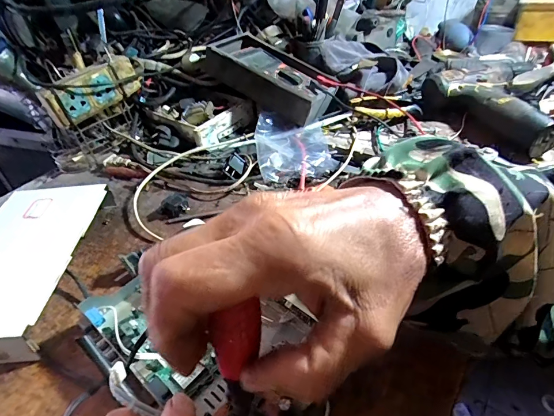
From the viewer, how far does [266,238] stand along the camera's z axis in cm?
12.9

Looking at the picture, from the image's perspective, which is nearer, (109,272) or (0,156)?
(109,272)

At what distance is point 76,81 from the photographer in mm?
486

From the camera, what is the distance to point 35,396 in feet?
0.98

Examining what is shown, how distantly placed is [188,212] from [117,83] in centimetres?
23.6

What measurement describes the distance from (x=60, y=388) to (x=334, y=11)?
2.572 feet

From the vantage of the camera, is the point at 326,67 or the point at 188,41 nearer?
the point at 326,67

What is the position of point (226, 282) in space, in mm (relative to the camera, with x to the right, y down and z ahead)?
(-18, 26, 124)

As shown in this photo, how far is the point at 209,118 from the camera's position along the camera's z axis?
590mm

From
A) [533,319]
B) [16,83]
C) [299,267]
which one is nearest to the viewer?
[299,267]

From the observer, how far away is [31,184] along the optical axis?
0.58m

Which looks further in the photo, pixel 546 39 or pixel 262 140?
pixel 546 39

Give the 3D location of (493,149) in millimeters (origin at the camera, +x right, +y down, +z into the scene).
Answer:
(282, -76, 463)

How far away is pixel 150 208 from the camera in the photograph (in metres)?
0.48

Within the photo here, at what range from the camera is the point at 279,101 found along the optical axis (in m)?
0.56

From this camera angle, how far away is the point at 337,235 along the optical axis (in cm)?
14.2

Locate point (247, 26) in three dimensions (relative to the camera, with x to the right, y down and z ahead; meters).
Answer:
(-0.066, -0.412, 0.809)

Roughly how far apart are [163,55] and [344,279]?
68.3 cm

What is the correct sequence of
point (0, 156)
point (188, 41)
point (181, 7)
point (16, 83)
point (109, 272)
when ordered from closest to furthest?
point (109, 272) < point (16, 83) < point (188, 41) < point (181, 7) < point (0, 156)

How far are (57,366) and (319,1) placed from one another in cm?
74.9

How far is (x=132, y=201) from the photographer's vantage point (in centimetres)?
49.1

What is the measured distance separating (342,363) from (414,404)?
18.3 cm

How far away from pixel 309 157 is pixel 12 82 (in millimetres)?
435
